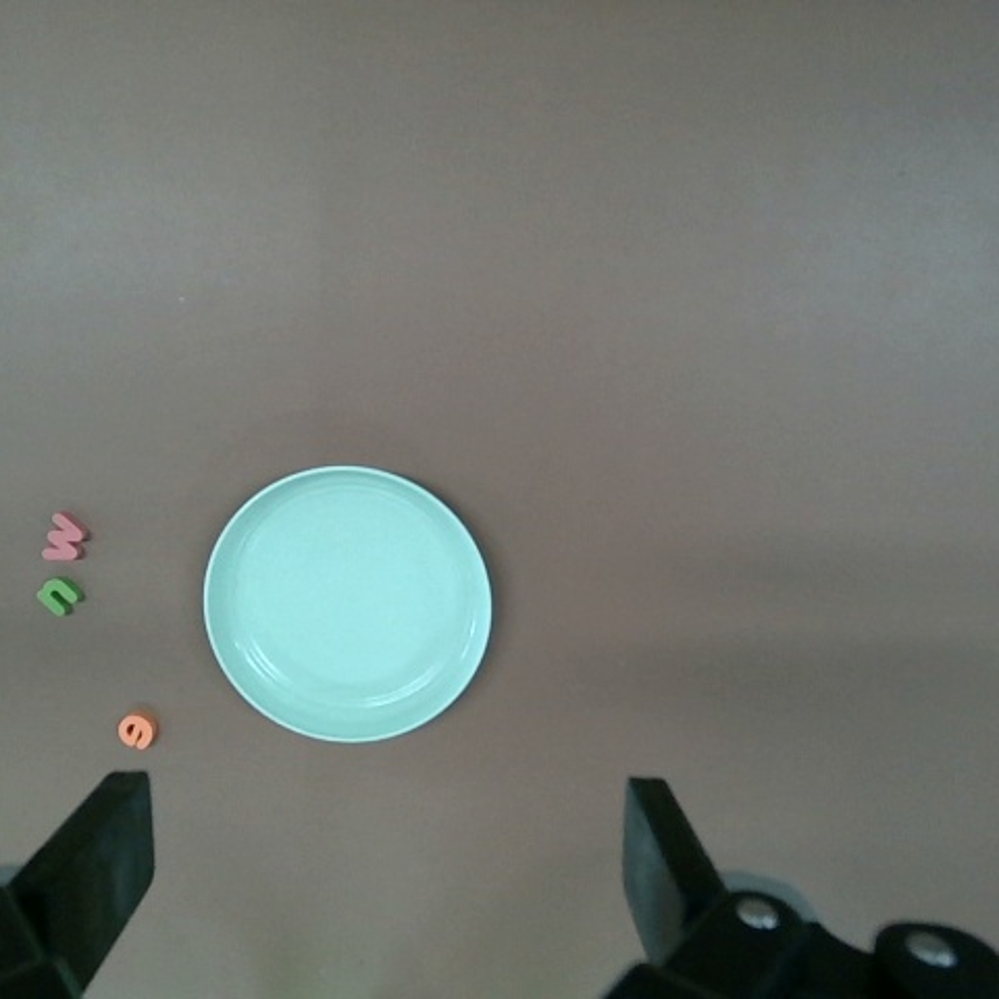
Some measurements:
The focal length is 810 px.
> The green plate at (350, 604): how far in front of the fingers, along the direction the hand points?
40.9 centimeters.
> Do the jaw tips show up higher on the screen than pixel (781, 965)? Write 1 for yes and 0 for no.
1.
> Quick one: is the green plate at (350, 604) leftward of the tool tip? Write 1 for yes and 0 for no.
1
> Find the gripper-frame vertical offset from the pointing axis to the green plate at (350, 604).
Down by 6.1 centimeters.
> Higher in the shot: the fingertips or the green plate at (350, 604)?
The green plate at (350, 604).
